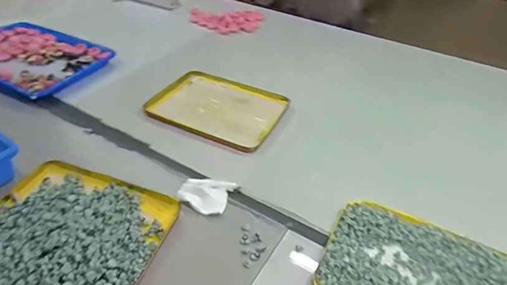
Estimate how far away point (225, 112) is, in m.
0.831
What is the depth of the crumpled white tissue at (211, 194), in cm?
61.5
